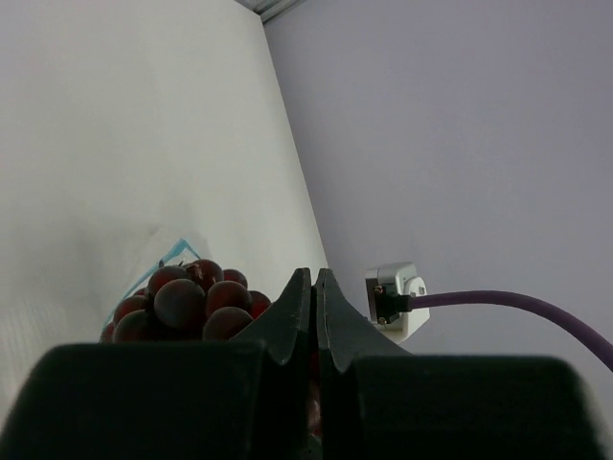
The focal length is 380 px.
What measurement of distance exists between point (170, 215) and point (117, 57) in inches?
7.41

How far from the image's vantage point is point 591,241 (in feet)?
1.766

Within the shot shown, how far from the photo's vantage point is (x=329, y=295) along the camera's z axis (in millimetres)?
111

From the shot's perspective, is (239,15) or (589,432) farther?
(239,15)

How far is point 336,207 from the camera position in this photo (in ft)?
2.402

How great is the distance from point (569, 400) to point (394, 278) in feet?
0.685

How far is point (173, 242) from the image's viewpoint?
42.4 cm

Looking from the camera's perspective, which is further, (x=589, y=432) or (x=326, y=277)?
(x=326, y=277)

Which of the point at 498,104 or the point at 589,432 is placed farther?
the point at 498,104

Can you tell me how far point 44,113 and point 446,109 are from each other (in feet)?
1.810

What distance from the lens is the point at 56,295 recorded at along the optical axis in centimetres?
31.0

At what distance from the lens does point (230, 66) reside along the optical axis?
0.599 meters

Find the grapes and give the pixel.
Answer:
(183, 298)

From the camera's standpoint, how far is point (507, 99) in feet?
1.877

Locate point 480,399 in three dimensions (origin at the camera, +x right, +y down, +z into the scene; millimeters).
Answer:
(14, 14, 31)

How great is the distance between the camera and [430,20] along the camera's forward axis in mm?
611

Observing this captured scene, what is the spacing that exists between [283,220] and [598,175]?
1.537 feet

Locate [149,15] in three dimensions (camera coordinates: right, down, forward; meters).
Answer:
(-0.208, -0.276, 0.476)
